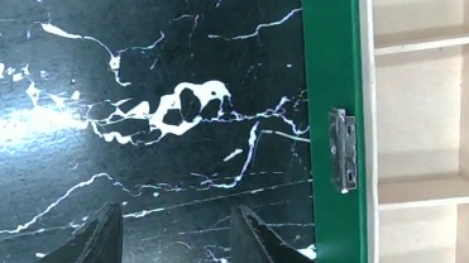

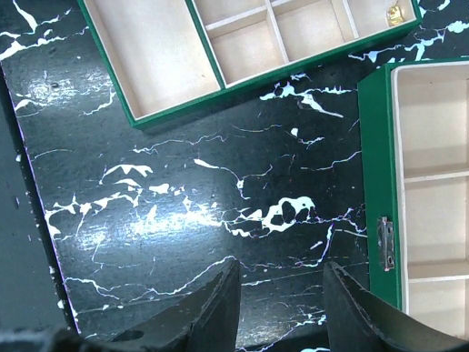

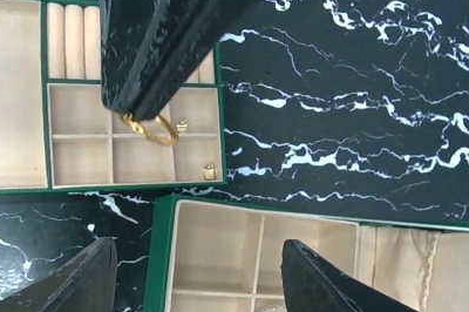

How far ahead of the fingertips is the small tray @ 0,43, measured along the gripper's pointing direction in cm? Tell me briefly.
Estimated 24.3 centimetres.
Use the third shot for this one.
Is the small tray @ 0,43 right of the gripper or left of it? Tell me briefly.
Confirmed: left.
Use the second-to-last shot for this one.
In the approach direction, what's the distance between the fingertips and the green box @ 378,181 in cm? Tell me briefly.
Approx. 10.3 centimetres.
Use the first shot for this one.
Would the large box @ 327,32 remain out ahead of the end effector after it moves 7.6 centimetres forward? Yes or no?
yes
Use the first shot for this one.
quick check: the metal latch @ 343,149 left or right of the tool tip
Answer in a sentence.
I'd say right.
